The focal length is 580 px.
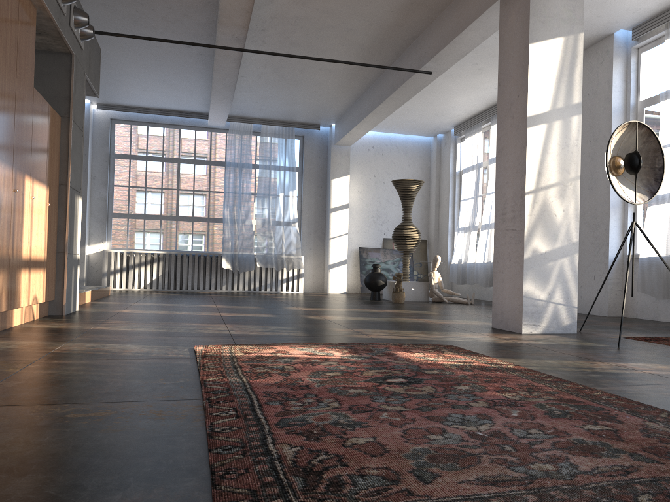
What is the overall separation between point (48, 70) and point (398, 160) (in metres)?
9.52

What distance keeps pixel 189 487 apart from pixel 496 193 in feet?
16.4

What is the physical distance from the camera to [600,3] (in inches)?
285

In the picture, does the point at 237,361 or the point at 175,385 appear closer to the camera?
the point at 175,385

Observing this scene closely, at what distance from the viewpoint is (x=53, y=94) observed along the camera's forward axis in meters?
5.96

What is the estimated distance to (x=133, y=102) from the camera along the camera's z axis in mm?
12228

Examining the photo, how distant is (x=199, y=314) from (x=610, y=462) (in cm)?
556

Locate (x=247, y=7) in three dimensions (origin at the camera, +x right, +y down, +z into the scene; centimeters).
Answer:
(-127, -290, 656)

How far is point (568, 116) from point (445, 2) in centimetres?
279

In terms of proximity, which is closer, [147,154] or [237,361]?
[237,361]

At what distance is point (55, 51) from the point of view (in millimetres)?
5966

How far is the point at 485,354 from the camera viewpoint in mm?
3871

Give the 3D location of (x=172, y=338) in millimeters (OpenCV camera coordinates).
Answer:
(-1389, 554, 4298)

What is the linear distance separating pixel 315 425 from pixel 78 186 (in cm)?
557

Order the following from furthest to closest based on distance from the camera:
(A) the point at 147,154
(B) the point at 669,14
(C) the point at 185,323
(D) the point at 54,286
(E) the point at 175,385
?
1. (A) the point at 147,154
2. (B) the point at 669,14
3. (D) the point at 54,286
4. (C) the point at 185,323
5. (E) the point at 175,385

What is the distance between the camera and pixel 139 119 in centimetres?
1283

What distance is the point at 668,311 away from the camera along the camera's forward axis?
7.32 meters

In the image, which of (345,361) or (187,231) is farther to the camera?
(187,231)

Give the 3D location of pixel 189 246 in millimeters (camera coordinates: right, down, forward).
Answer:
(-3845, -382, 13082)

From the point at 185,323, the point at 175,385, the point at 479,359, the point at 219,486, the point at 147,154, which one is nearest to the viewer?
the point at 219,486

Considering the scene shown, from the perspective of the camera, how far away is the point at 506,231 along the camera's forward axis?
5680mm

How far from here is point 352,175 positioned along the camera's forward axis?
46.4 feet

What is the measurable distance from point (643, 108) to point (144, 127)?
9986 mm
